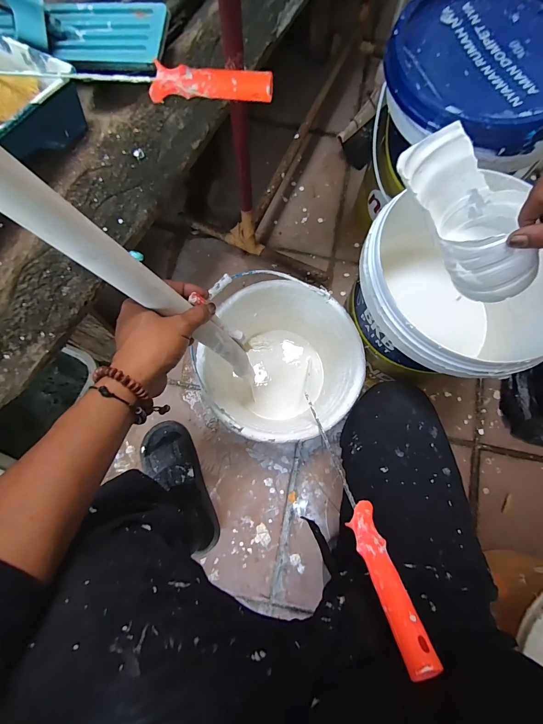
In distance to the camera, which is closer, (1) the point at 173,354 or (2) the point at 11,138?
(1) the point at 173,354

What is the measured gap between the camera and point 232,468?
72.6 centimetres

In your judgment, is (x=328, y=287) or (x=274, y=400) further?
(x=328, y=287)

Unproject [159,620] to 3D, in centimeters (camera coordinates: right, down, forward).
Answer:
(-9.1, 21.1, 26.3)

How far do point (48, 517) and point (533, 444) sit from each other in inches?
35.76

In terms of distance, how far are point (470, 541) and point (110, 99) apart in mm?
861

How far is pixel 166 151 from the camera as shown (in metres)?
0.54

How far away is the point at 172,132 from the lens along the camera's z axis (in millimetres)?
545

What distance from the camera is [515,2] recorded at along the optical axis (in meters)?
0.52

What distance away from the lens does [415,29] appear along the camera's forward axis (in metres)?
0.51

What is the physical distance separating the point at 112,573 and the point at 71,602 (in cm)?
3.1

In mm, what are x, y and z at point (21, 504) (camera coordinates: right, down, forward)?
(-162, 92, 209)

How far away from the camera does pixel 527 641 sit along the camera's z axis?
43.3 centimetres

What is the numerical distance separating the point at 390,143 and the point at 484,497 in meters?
0.77

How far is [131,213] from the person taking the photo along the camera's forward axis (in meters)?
0.53

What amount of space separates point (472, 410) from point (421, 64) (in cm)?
67.7

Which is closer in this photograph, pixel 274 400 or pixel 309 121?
pixel 274 400

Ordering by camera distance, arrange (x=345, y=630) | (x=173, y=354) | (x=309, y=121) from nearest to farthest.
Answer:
(x=173, y=354)
(x=345, y=630)
(x=309, y=121)

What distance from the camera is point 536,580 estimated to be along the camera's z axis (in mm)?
523

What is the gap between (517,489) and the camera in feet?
2.35

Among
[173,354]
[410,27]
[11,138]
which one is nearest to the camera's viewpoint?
[173,354]

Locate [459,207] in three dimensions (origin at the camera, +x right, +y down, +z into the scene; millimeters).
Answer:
(215, -177, 369)

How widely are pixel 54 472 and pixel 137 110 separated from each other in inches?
22.86
